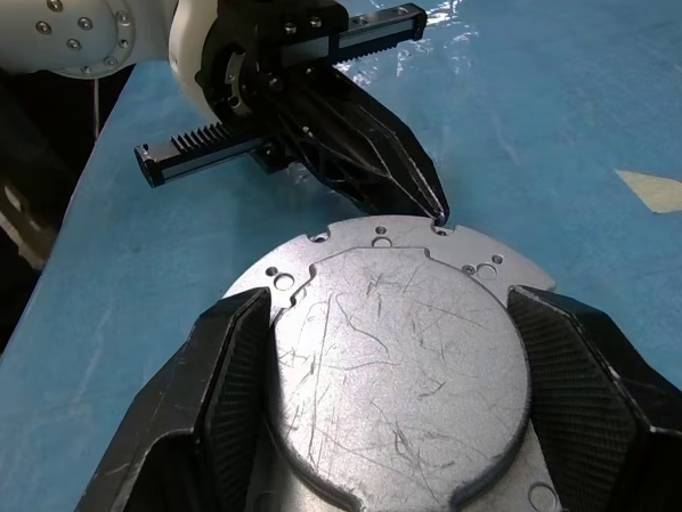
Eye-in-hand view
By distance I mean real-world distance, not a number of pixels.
- d(point (x=451, y=460), point (x=407, y=441)): 0.7 centimetres
- point (x=407, y=441) camera depth: 7.5 centimetres
- lens-to-point (x=275, y=477) distance: 7.8 centimetres
- point (x=543, y=311) z distance from camera: 8.5 centimetres
- depth reading for point (x=451, y=460): 7.3 centimetres
- depth excess of point (x=569, y=246) over point (x=443, y=446): 9.2 centimetres
- measured depth of point (x=620, y=414): 6.2 centimetres
